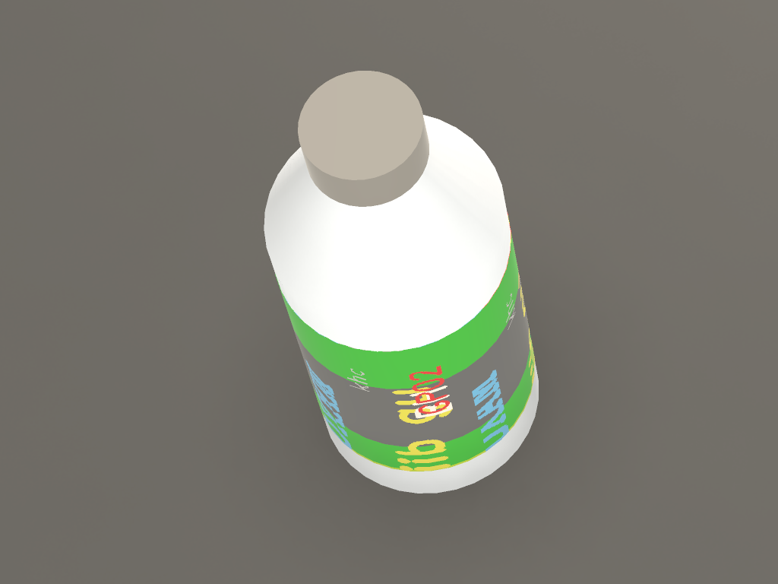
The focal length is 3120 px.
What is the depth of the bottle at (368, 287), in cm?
78.7
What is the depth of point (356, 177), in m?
0.73
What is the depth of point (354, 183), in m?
0.73
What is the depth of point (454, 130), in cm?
78.2
